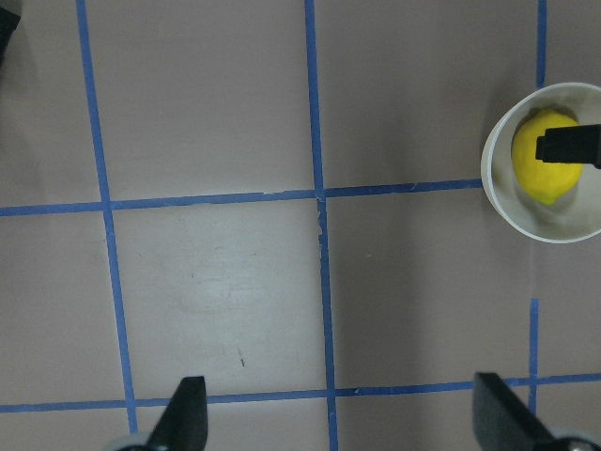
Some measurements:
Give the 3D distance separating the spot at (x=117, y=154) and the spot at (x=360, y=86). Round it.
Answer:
Approximately 27 centimeters.
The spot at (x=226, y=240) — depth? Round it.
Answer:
Approximately 49 centimeters.
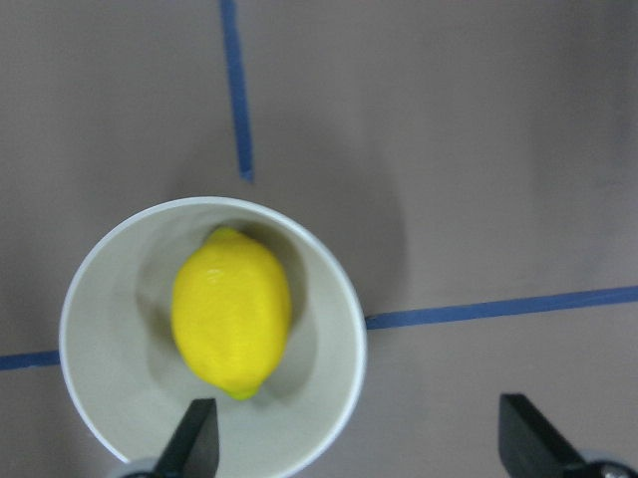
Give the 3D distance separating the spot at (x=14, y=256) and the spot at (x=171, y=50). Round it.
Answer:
Approximately 17 centimeters.
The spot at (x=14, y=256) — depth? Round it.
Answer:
Approximately 30 centimeters.
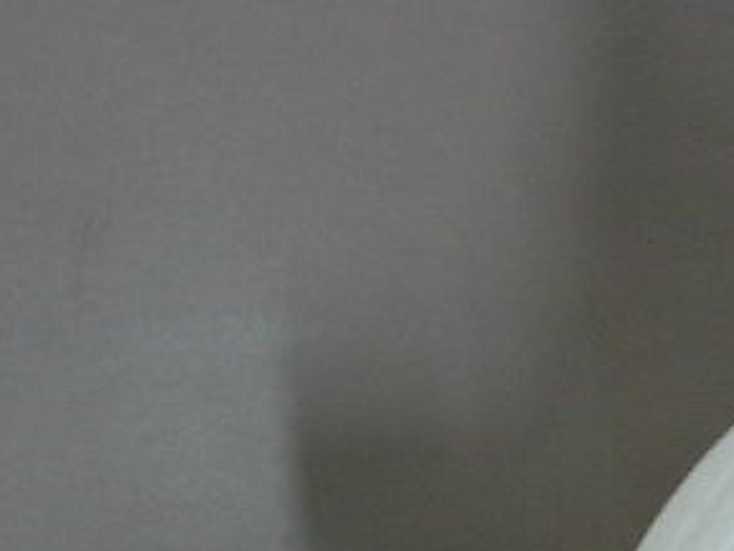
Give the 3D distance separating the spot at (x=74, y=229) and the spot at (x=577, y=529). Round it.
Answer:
Approximately 9 centimeters.
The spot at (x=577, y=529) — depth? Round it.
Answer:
Approximately 19 centimeters.
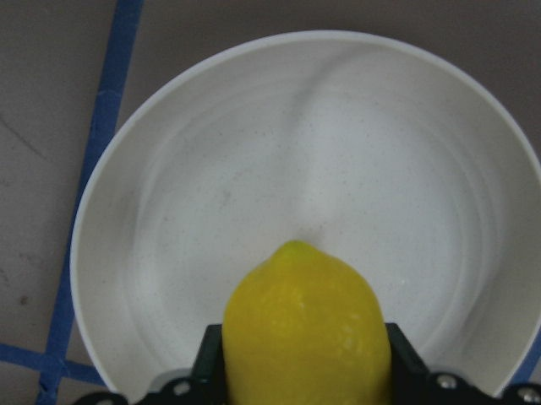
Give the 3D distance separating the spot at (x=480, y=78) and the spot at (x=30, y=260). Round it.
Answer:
Approximately 22 centimeters.
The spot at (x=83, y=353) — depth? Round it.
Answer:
Approximately 19 centimeters.
